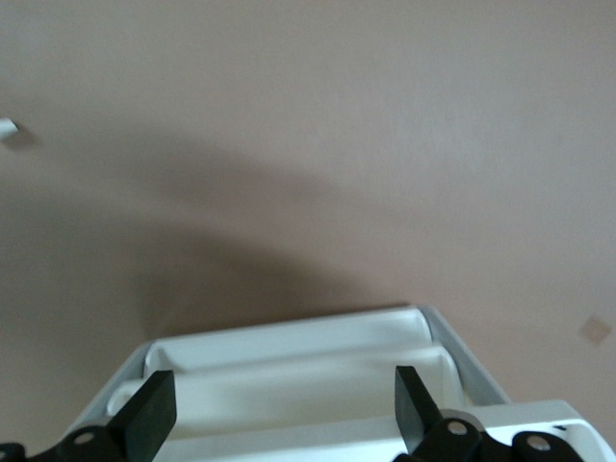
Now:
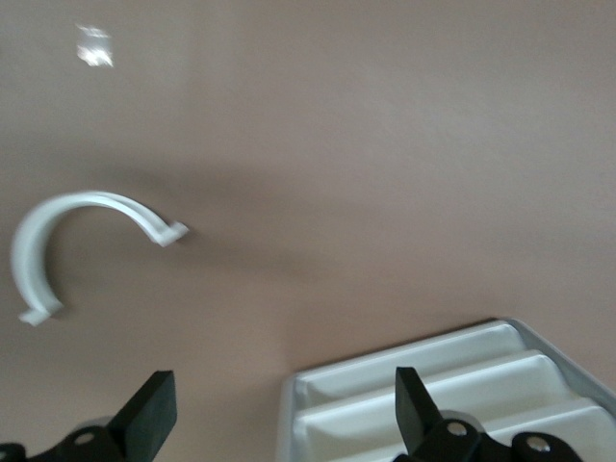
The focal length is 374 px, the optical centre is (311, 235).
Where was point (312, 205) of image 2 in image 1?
[182, 124]
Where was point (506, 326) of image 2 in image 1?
[416, 315]
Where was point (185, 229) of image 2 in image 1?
[14, 129]
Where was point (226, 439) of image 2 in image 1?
[58, 410]
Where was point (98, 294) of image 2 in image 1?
out of view
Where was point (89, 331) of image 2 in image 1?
out of view
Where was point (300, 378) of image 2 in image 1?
[155, 346]
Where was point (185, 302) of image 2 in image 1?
[12, 228]
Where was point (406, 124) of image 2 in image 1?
[312, 35]
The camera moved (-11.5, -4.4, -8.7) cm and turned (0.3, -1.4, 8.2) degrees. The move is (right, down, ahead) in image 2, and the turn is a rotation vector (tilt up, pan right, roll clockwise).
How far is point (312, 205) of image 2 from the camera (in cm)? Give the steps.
Same point in image 1: (182, 124)
Lens distortion: small
Without the rotation = (182, 124) rotated by (-0.3, 1.4, -8.2) degrees = (178, 146)
Shift in x = 178 − 312 = -134 px
Pixels from centre = 178 − 311 = -133 px
Depth = (focal length × move right − pixels from centre × move ahead) / shift = (374 × (-11.5) − (-133) × (-8.7)) / (-134) = (-4301 − 1157.1) / (-134) = -5458.1 / (-134) = 40.7 cm
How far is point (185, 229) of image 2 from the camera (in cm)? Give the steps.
Same point in image 1: (14, 129)
Lens distortion: small
Without the rotation = (14, 129) rotated by (-0.3, 1.4, -8.2) degrees = (17, 175)
Shift in x = 17 − 185 = -168 px
Pixels from centre = 17 − 311 = -294 px
Depth = (focal length × move right − pixels from centre × move ahead) / shift = (374 × (-11.5) − (-294) × (-8.7)) / (-168) = (-4301 − 2557.8) / (-168) = -6858.8 / (-168) = 40.8 cm
